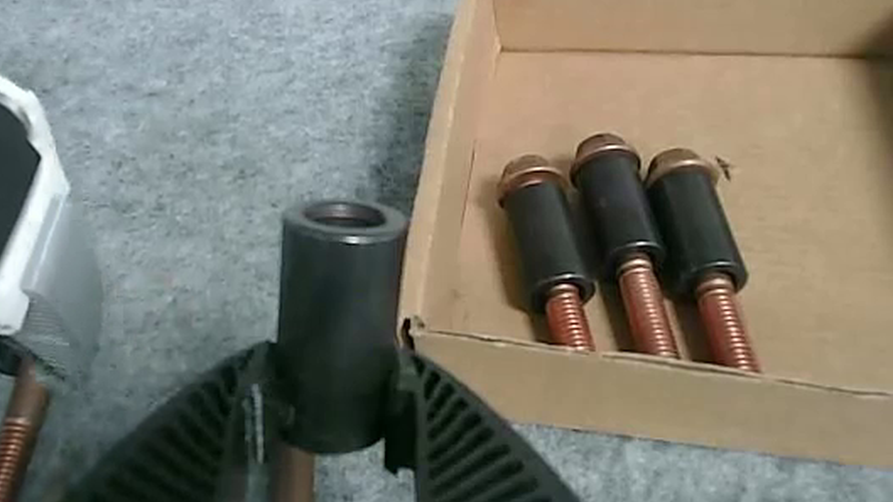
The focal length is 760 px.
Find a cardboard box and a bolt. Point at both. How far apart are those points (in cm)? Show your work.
Cardboard box: at (745, 56), depth ~ 26.5 cm
Bolt: at (606, 171), depth ~ 21.7 cm
Offset in the image plane ~ 7.6 cm
Depth offset = 26.5 - 21.7 = 4.8 cm
Straight-line distance = sqrt(offset in the image plane**2 + depth offset**2) = sqrt(7.6**2 + 4.8**2) = 9.0 cm
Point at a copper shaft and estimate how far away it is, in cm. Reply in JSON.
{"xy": [12, 448], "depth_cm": 19.0}
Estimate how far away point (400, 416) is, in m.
0.117
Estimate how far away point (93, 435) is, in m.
0.198
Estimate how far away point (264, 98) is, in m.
0.283
